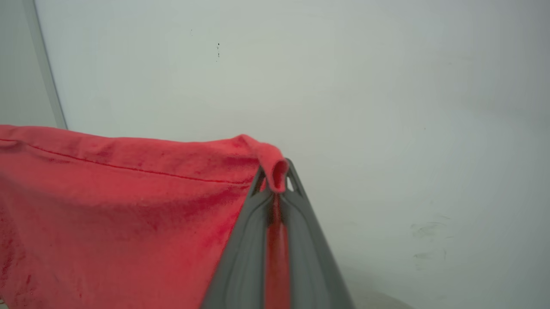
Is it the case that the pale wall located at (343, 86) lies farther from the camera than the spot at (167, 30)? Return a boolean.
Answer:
False
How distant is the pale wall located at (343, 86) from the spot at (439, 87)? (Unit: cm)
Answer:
20.8 cm.
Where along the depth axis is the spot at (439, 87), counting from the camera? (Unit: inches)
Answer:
18.2 in.
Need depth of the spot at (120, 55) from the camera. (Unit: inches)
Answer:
26.4 in.
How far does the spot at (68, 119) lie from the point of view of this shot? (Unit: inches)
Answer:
33.4 in.
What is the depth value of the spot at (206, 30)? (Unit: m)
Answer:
0.568 m.
